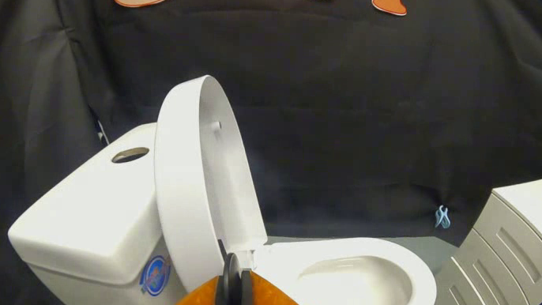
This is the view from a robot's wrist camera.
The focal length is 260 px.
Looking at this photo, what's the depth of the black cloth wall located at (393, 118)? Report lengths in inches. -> About 40.3 inches.
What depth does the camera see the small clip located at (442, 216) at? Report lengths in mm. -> 1243 millimetres, roughly.
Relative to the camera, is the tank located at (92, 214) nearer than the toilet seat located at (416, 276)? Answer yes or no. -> yes
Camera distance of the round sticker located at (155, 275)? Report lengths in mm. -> I'd estimate 183 millimetres.
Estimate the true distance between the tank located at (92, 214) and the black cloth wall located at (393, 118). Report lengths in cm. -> Roughly 112.6 centimetres.
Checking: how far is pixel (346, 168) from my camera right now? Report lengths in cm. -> That's 115.3 centimetres.
